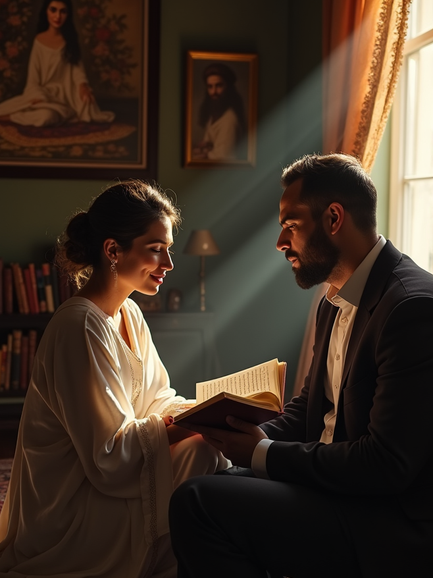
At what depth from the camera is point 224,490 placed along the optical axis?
1788 mm

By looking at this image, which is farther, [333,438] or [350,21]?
[350,21]

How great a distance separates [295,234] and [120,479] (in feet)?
3.04

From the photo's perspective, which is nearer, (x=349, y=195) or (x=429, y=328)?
(x=429, y=328)

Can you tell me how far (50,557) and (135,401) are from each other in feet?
1.93

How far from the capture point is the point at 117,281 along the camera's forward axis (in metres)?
2.52

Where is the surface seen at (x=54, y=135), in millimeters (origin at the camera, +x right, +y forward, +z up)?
(-1112, 4912, 1049)

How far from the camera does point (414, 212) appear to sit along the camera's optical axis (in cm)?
360

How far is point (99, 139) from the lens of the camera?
16.3 feet

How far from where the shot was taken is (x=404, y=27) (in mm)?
3028

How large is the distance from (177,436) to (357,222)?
87 centimetres

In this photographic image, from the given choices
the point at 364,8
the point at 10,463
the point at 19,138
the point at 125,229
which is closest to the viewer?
the point at 125,229

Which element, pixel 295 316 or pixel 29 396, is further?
pixel 295 316

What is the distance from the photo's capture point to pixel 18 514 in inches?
93.6

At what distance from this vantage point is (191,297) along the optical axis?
5.18 metres

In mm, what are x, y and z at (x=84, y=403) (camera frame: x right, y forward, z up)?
(-403, 2197, -348)

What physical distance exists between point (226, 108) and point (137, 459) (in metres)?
3.36

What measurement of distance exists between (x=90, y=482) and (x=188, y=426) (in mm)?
442

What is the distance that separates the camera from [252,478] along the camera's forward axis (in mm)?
1845

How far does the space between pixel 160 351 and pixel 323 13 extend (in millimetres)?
2345

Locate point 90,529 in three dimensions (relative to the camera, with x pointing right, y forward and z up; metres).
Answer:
(-0.40, 2.27, -0.76)

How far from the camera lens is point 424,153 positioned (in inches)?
137

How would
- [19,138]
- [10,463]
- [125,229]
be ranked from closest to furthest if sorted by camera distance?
[125,229] → [10,463] → [19,138]
